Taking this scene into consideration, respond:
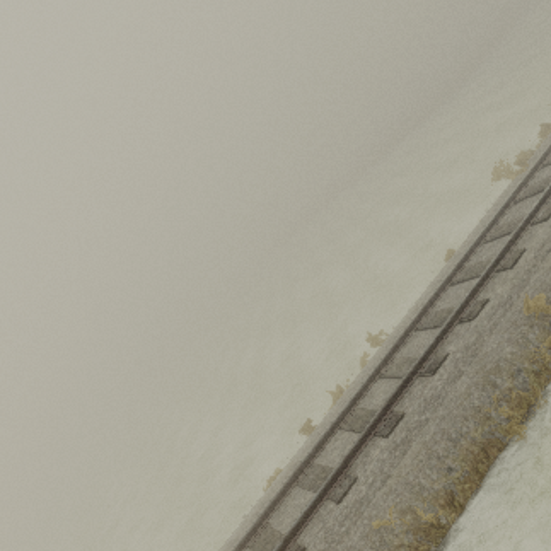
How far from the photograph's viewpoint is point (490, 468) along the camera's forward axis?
7307 millimetres

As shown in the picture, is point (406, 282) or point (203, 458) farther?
point (203, 458)

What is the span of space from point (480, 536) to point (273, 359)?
20.7 m

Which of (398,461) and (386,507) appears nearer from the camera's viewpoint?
(386,507)

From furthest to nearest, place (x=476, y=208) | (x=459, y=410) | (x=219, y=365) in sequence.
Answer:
(x=219, y=365) > (x=476, y=208) > (x=459, y=410)

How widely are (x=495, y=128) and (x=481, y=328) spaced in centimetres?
2041

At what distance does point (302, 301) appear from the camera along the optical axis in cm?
3327

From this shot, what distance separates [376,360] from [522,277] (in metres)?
4.13

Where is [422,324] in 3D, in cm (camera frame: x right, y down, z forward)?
(322, 110, 1163)

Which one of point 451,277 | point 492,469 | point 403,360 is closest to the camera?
point 492,469

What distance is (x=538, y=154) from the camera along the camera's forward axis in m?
15.5

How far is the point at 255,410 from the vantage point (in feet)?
74.8

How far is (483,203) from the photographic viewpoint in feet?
62.7

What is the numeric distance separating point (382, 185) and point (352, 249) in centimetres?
1296

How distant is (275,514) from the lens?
1002 cm

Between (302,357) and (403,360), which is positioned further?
(302,357)
